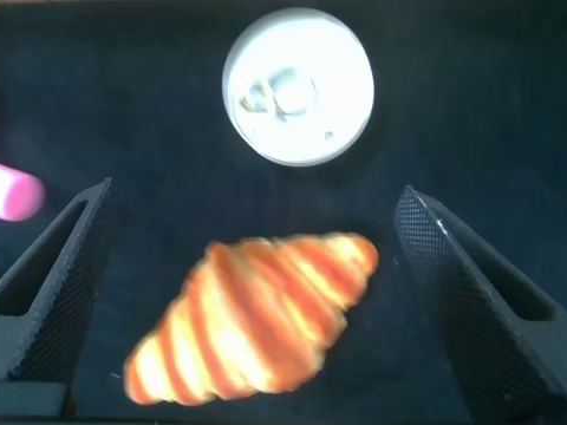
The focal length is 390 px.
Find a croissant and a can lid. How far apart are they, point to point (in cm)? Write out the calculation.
Croissant: pixel (242, 337), depth ≈ 17.6 cm
Can lid: pixel (297, 76), depth ≈ 17.6 cm
Difference in the image plane ≈ 12.2 cm
Depth difference = 17.6 − 17.6 = 0.0 cm
Distance = √(difference in the image plane² + depth difference²) = √(12.2² + 0.0²) = 12.2 cm
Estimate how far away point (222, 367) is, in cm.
18.3
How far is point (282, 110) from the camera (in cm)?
17.8
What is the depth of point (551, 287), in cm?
20.2
